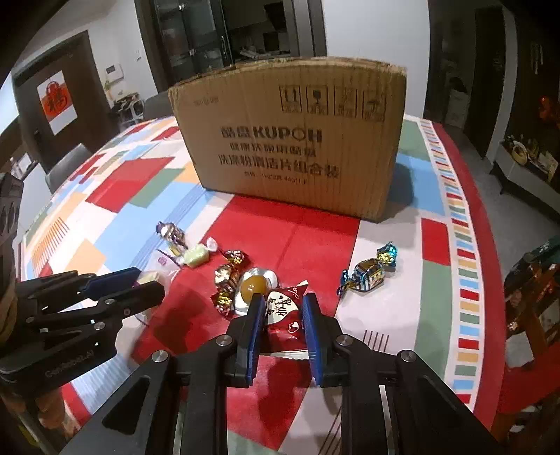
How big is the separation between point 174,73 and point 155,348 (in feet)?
7.184

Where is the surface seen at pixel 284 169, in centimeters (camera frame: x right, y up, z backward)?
(0.1, 7.1, -20.4)

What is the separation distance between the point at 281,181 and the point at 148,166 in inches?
14.03

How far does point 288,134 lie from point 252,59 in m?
3.632

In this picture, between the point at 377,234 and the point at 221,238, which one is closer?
the point at 377,234

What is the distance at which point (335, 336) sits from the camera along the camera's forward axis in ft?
0.274

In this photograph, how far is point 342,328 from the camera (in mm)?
153

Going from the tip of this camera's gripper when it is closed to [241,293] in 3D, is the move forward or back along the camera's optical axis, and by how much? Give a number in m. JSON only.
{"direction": "forward", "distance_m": 0.041}

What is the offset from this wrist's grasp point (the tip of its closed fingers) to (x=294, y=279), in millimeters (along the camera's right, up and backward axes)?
(9, 3, -57)

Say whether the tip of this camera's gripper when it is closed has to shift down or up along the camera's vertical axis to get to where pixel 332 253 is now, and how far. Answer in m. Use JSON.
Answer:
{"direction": "up", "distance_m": 0.024}

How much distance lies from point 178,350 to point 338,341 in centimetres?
14.6

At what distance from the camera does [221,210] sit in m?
0.255

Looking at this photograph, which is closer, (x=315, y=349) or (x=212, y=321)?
(x=315, y=349)

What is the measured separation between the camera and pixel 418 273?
171 millimetres

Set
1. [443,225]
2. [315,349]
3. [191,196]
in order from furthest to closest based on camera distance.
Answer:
[191,196]
[443,225]
[315,349]

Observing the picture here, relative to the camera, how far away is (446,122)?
214.3 centimetres

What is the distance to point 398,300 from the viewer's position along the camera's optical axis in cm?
15.9

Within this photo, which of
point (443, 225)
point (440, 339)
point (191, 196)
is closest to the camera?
point (440, 339)

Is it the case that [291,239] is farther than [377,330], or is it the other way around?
[291,239]

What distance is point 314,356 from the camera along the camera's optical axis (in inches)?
2.96

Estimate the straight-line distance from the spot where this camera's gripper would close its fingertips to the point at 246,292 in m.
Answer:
0.048

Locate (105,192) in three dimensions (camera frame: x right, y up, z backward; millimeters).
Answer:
(-417, 114, -368)

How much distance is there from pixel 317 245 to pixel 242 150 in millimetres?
122

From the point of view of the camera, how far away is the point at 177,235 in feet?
0.737

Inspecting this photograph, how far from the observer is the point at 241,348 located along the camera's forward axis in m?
0.076

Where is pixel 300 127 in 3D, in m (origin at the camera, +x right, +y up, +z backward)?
(0.015, 0.094, -0.161)

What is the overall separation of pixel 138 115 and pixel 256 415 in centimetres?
248.1
